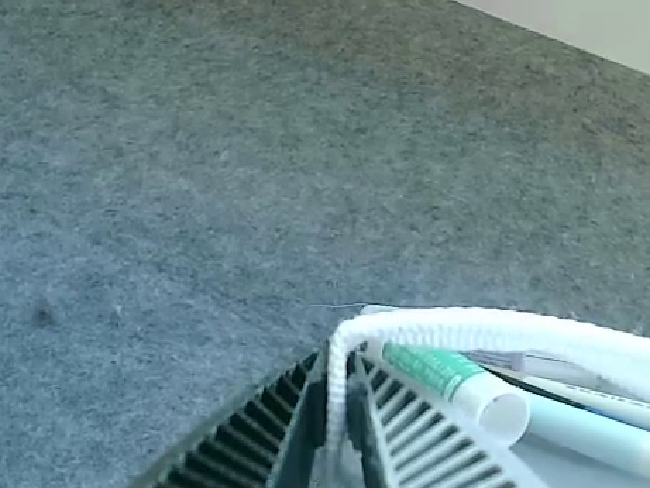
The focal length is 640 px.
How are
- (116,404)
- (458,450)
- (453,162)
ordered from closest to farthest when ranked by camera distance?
(458,450) → (116,404) → (453,162)

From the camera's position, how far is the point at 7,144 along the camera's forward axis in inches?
14.37

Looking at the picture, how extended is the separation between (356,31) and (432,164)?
5.08 inches

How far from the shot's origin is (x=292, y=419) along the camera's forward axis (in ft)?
0.353

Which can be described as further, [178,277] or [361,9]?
[361,9]

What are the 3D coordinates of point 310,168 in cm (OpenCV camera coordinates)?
(-0.8, -4.4, 37.5)

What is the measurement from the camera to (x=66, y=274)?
0.319 metres

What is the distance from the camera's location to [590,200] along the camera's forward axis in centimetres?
38.3

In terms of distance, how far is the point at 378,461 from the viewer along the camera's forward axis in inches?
3.83

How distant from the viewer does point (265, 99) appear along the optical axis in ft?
1.332

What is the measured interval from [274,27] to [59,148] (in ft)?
0.556

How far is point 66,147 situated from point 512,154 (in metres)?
0.264

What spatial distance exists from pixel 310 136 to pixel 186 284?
12.5 centimetres

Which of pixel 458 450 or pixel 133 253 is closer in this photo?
pixel 458 450

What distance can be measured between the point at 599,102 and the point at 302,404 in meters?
0.400

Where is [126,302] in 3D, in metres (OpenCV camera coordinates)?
(-0.096, 0.028, 0.313)

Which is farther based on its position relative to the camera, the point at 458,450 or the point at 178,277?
the point at 178,277

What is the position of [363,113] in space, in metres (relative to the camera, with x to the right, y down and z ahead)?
(0.024, -0.083, 0.408)

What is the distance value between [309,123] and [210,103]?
0.061m

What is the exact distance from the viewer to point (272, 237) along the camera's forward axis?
0.344m

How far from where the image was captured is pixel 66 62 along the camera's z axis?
0.407m

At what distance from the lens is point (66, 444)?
0.273 meters

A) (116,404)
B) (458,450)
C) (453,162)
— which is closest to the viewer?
(458,450)
